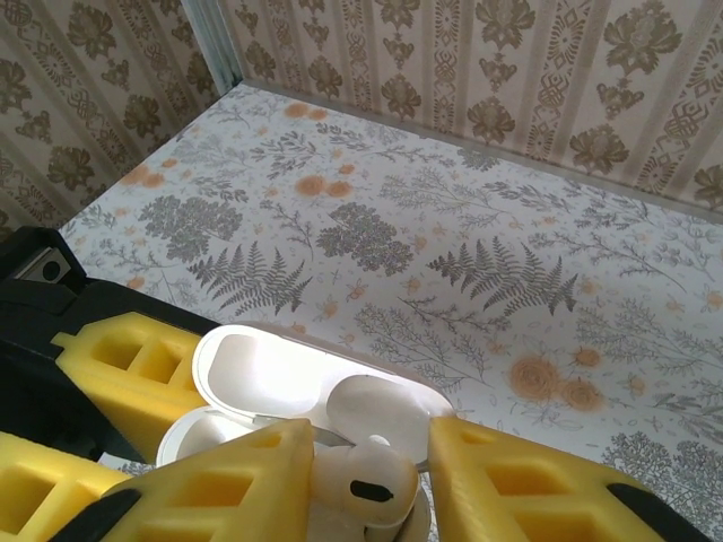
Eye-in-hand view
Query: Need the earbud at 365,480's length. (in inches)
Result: 0.8 inches.
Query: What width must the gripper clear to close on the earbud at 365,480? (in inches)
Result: 0.5 inches.
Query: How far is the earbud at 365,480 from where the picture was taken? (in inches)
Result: 3.1 inches.
